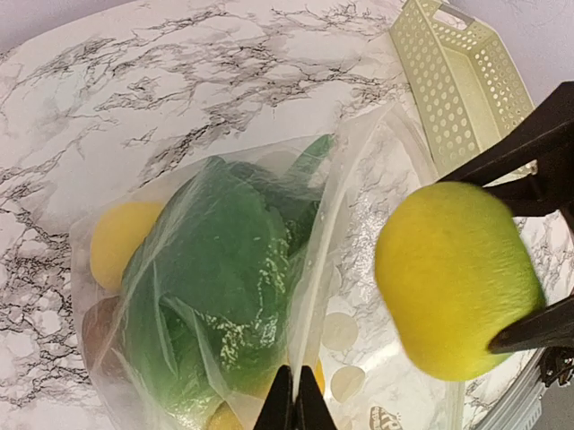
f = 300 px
### Ranking the spot at pixel [265, 348] and the spot at pixel [491, 141] by distance from the camera, which comes out farther?
A) the spot at pixel [265, 348]
B) the spot at pixel [491, 141]
B)

### Estimate how far from the lens the spot at pixel [191, 348] is.
A) 7 centimeters
B) 4 centimeters
C) 10 centimeters
D) 16 centimeters
C)

### What's the camera's distance to the spot at pixel [412, 204]?
A) 9 centimeters
B) 1 centimeter
C) 2 centimeters
D) 4 centimeters
A)

### Along the viewing direction, how far away is the spot at pixel [477, 198]?
A) 18 centimeters
B) 8 centimeters
B)

### I want the one farther from the camera, the spot at pixel [85, 308] or the spot at pixel [451, 23].
A) the spot at pixel [85, 308]
B) the spot at pixel [451, 23]
B)

